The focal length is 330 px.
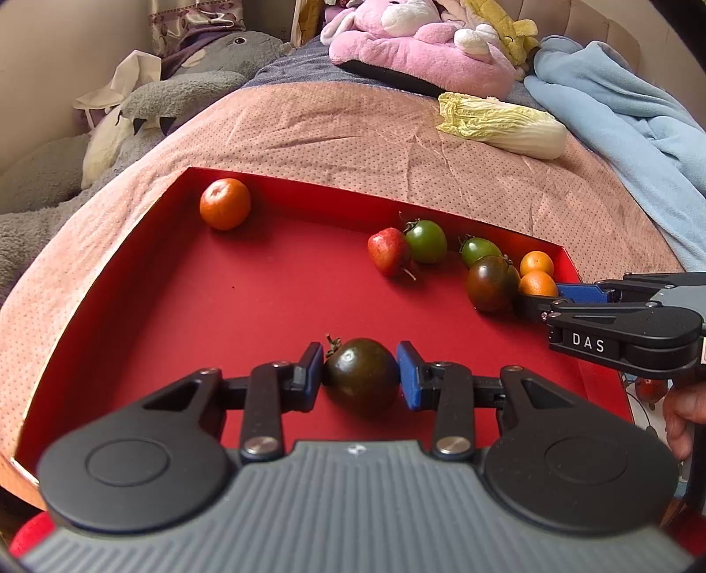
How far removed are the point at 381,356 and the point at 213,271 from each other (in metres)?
0.129

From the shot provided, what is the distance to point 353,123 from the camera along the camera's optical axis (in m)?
0.387

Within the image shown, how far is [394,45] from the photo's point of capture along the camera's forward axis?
1.577 feet

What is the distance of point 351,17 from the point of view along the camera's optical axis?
53.6 centimetres

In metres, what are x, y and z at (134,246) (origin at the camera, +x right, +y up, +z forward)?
(-0.141, 0.016, 0.173)

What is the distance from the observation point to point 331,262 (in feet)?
0.742

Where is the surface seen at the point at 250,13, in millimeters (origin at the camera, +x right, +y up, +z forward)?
(-592, 1435, 1325)

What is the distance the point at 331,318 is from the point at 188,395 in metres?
0.119

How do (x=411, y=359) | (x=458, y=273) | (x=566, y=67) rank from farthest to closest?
(x=566, y=67) > (x=458, y=273) > (x=411, y=359)

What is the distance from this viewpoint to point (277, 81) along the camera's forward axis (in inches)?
19.69

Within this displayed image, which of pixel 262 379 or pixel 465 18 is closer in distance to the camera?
pixel 262 379

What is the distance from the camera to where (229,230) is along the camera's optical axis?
228mm

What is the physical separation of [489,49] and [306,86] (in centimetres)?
32.1

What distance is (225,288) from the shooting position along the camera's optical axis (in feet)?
0.640

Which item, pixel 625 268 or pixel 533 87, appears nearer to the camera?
pixel 625 268

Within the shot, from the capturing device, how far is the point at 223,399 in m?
0.091

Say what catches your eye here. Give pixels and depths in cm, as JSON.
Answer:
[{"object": "grey plush", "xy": [190, 88], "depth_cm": 61.7}, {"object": "red tray", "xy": [133, 282], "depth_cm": 17.4}, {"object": "blue blanket", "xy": [618, 110], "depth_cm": 56.3}, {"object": "dark tomato", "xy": [361, 375], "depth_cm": 13.1}]

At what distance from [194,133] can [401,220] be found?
0.264 meters
